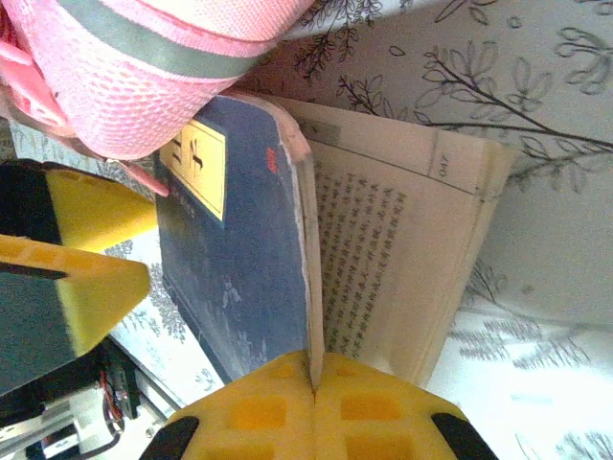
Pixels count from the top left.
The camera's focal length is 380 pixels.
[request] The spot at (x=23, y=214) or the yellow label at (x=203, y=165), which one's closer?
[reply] the yellow label at (x=203, y=165)
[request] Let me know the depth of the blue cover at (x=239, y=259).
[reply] 5 in
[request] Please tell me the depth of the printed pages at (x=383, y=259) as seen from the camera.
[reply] 4 in
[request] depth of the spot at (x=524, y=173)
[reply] 4 in
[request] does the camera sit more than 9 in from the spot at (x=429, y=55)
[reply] nope
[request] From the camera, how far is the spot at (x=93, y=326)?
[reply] 6 in
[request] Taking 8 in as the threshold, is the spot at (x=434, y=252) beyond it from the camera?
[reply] nope
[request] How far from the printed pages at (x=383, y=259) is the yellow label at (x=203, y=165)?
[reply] 3 in
